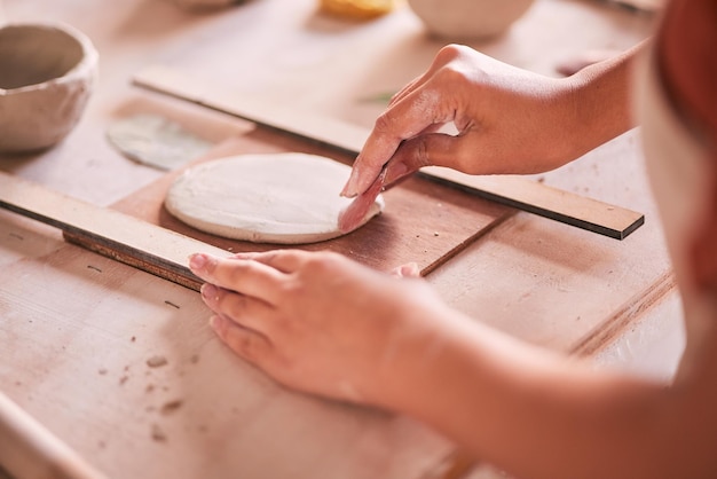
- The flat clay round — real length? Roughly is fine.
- 155 mm.
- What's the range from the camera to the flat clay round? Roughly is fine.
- 917 mm.
